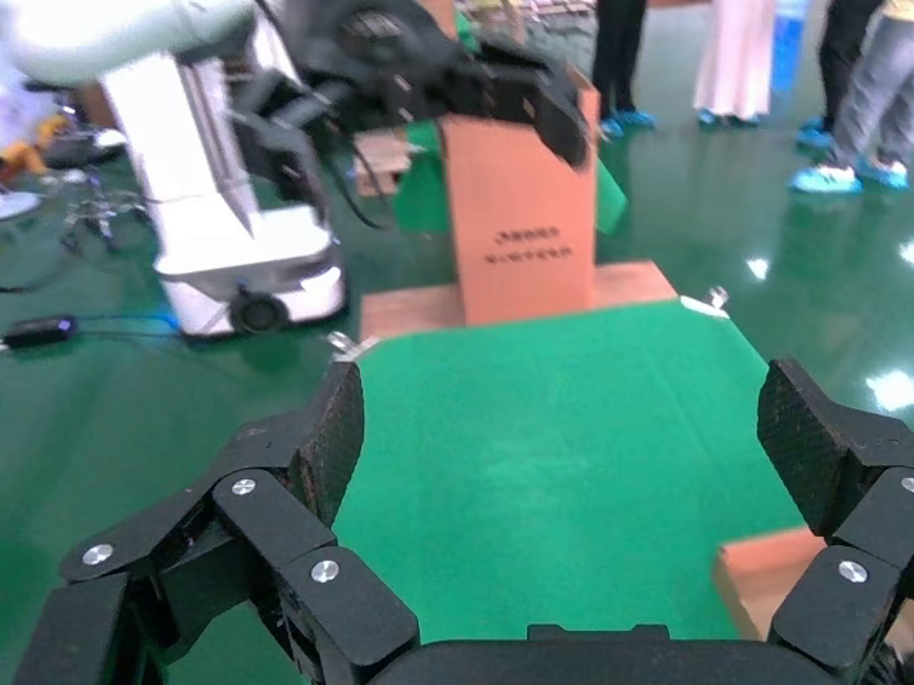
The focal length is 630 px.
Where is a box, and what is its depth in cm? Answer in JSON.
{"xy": [523, 199], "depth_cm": 152.2}
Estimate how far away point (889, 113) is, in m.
2.548
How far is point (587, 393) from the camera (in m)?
0.828
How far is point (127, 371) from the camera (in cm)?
184.5
